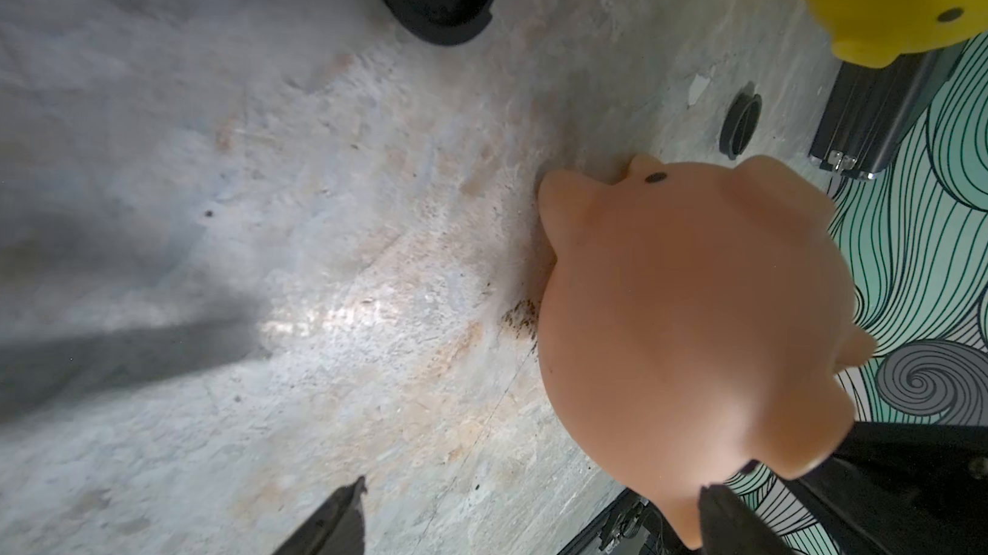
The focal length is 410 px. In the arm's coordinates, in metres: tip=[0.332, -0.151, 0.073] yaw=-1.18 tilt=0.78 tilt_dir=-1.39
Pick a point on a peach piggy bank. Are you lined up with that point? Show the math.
Peach piggy bank: at (698, 331)
Where the gripper would land if lowered vertically: (392, 346)
Offset right in the picture ≈ 0.060 m
Offset up in the picture ≈ 0.015 m
Picture right, in the arm's axes = (cos(yaw), sin(yaw)) = (cos(-1.18), sin(-1.18)) = (0.381, -0.925)
Picture up, in the arm's axes = (-sin(yaw), cos(yaw)) = (0.925, 0.381)
Move = offset right * picture right + offset up * picture up = 0.060 * (0.381, -0.925) + 0.015 * (0.925, 0.381) = (0.037, -0.050) m
Goal = tip + move = (0.332, -0.151) + (0.037, -0.050) = (0.369, -0.201) m
Length of the move = sqrt(0.037^2 + (-0.050)^2) = 0.062 m
Lined up (within 0.02 m)? 0.062 >= 0.02, so no
